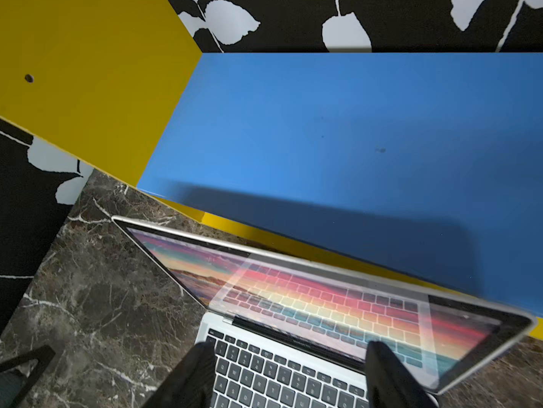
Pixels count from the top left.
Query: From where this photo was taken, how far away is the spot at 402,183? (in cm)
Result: about 21.3 centimetres
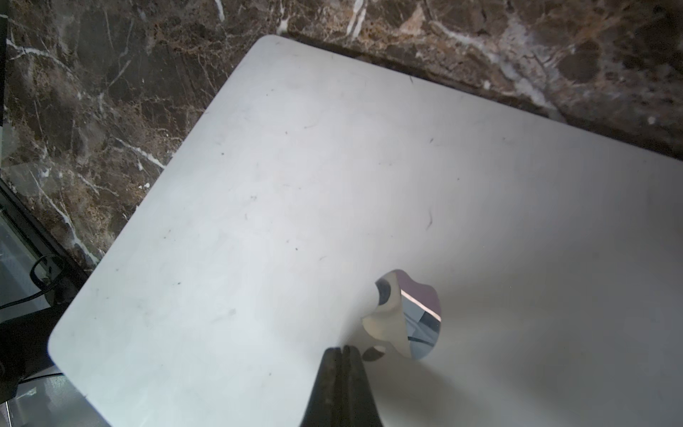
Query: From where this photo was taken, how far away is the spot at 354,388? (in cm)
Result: about 6.9 centimetres
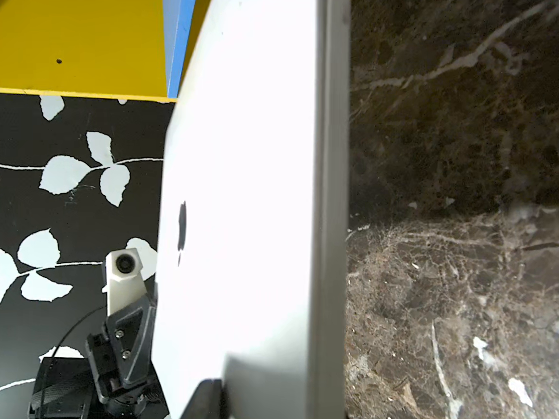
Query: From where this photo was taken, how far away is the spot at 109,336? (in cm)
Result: about 31.1 centimetres
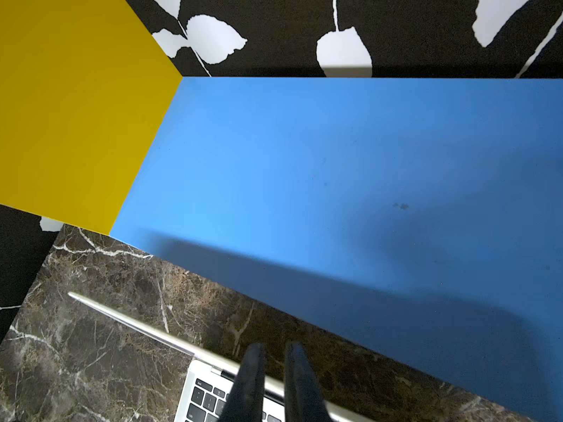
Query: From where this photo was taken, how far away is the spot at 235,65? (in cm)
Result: about 38.7 centimetres
